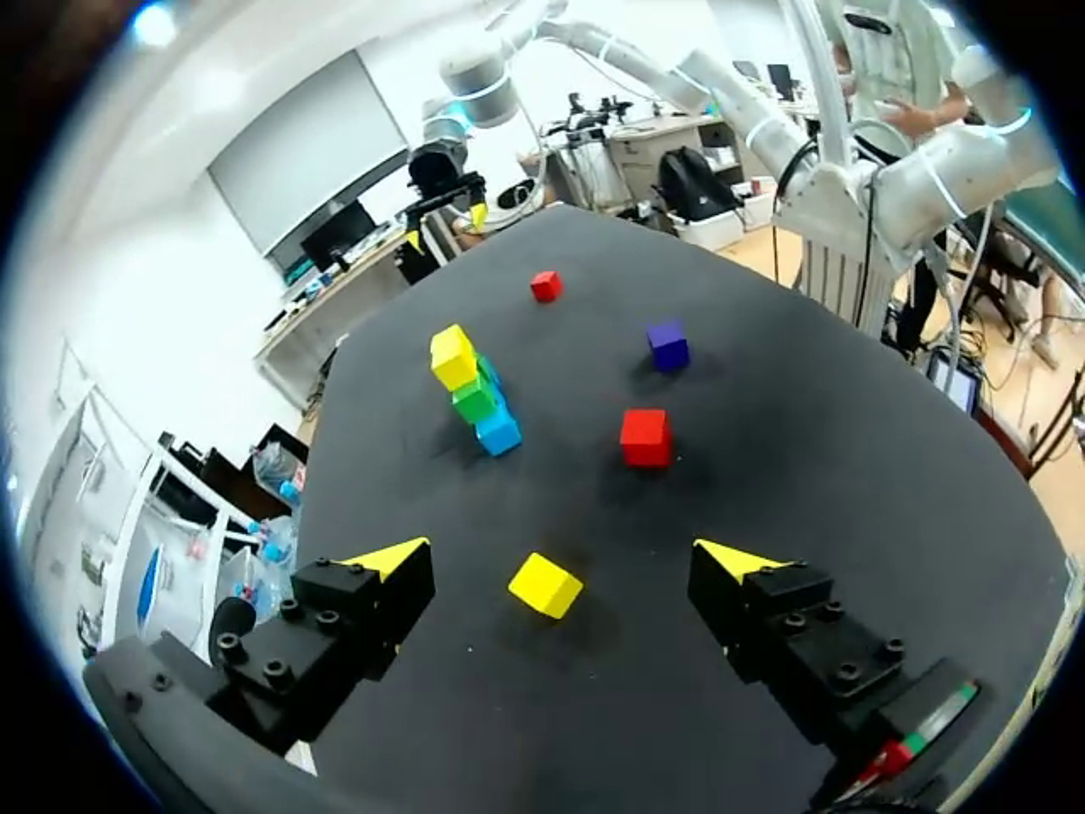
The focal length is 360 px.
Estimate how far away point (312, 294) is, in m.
2.153
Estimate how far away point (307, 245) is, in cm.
212.4
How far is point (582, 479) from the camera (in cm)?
27.8
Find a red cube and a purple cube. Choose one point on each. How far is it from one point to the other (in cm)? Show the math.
Red cube: at (646, 428), depth ≈ 24.8 cm
Purple cube: at (668, 343), depth ≈ 29.4 cm
Difference in the image plane ≈ 7.8 cm
Depth difference = 29.4 - 24.8 = 4.6 cm
Total distance = √(difference in the image plane² + depth difference²) = √(7.8² + 4.6²) = 9.1 cm
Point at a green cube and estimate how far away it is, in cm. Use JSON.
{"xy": [477, 399], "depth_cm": 30.7}
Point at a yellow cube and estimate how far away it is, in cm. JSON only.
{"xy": [545, 585], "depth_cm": 20.3}
